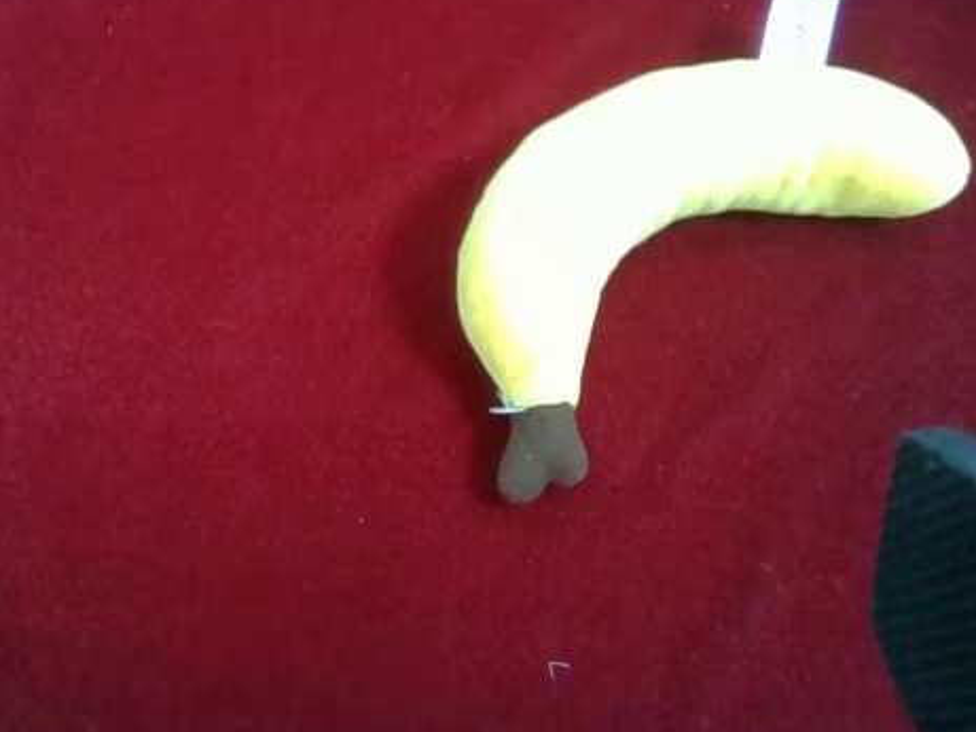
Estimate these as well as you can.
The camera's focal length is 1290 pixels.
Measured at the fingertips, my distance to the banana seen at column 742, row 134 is 30.9 cm.
